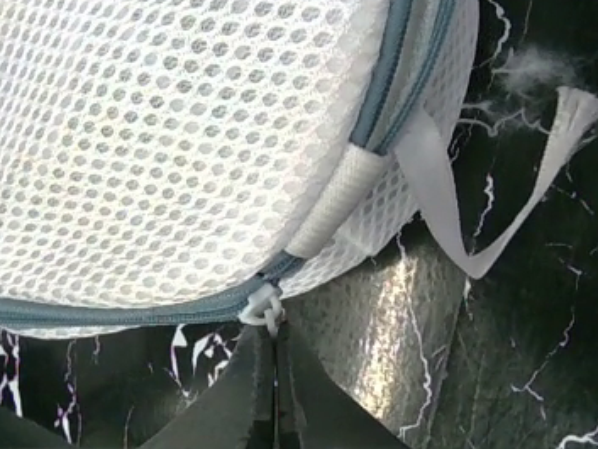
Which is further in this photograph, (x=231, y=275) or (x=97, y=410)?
(x=97, y=410)

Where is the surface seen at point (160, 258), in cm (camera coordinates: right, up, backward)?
(-2.9, -0.7, -13.5)

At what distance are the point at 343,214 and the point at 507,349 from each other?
0.10 meters

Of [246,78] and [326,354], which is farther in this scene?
[326,354]

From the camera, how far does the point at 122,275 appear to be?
0.14 metres

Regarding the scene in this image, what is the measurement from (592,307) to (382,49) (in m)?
0.12

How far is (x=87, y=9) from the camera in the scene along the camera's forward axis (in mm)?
136

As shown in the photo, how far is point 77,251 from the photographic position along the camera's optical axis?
0.470 ft

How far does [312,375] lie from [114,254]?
0.179 ft

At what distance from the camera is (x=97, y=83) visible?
134mm

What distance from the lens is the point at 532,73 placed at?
0.20 meters

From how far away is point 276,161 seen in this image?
122 millimetres

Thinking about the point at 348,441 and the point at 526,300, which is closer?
the point at 348,441

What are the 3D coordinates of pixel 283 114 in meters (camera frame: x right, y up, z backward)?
(-0.003, 0.019, -0.119)

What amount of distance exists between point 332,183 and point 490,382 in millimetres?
114

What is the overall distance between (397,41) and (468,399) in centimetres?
13.4

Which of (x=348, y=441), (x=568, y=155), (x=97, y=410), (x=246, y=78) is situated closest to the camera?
(x=348, y=441)

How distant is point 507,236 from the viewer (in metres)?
0.20

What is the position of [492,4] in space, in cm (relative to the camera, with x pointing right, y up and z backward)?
(5.7, 6.5, -20.1)

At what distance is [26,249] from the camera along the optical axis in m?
0.15

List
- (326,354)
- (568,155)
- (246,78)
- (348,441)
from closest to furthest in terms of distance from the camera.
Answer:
(348,441)
(246,78)
(568,155)
(326,354)

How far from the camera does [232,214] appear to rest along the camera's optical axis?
0.13 m
